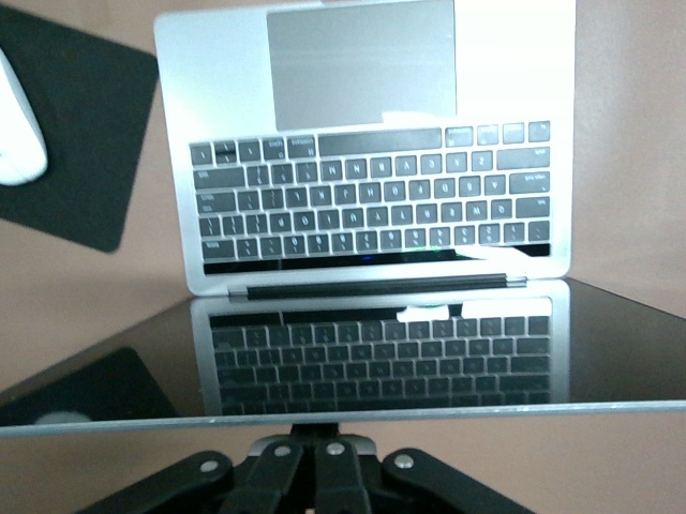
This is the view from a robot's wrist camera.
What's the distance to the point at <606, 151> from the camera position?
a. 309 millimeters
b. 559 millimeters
a
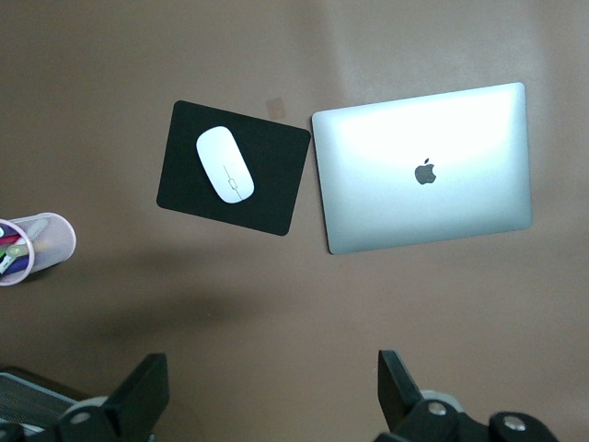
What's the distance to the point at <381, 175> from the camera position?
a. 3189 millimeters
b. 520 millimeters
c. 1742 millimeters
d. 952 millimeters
b
